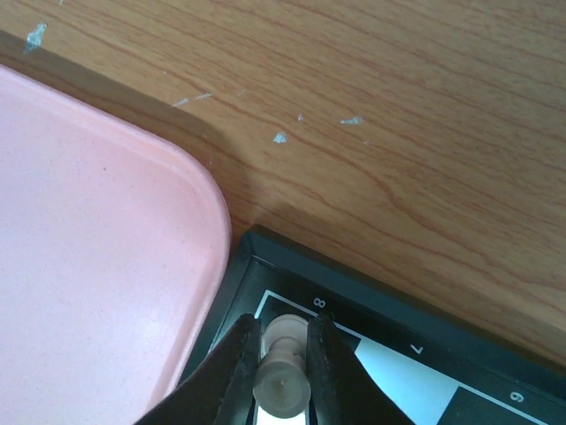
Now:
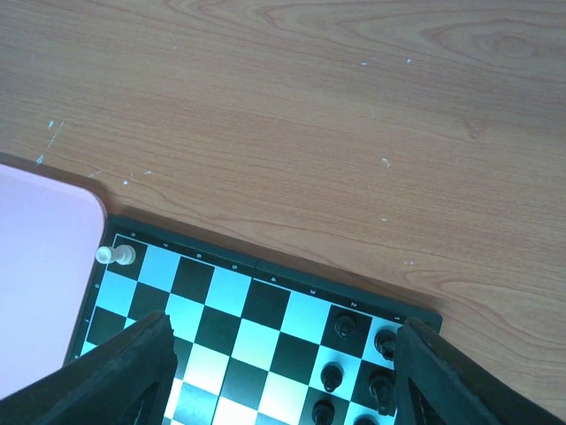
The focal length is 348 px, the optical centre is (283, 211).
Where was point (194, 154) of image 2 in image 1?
[503, 91]
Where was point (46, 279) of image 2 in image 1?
[60, 340]
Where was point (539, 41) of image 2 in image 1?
out of view
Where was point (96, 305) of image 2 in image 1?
out of view
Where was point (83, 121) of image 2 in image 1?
out of view
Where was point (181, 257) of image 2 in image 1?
[459, 388]
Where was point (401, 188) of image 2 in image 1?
out of view
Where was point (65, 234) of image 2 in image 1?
[109, 246]
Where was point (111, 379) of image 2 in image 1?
on the gripper
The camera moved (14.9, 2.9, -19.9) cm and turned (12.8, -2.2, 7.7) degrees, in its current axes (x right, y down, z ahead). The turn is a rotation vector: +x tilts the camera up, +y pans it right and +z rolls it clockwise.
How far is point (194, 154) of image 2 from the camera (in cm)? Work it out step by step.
Match in image 1: (503, 91)
Lens distortion: small
With the camera's turn undone = (503, 91) rotated by (-12.8, 2.2, -7.7) degrees = (496, 143)
Parallax in x = 496 - 194 = 302 px
Pixels from centre = 496 - 283 = 213 px
Depth = (focal length * move right - pixels from centre * move ahead) / parallax = (348 * 14.9 - 213 * (-19.9)) / 302 = (5185.2 - (-4238.7)) / 302 = 9423.9 / 302 = 31.2 cm
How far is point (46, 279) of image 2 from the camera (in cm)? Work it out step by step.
Match in image 1: (60, 340)
Lens distortion: small
With the camera's turn undone = (60, 340) rotated by (-12.8, 2.2, -7.7) degrees = (78, 466)
Parallax in y = 466 - 279 = 187 px
Pixels from centre = 466 - 211 = 255 px
Depth = (focal length * move down - pixels from centre * move ahead) / parallax = (348 * 2.9 - 255 * (-19.9)) / 187 = (1009.2 - (-5074.5)) / 187 = 6083.7 / 187 = 32.5 cm
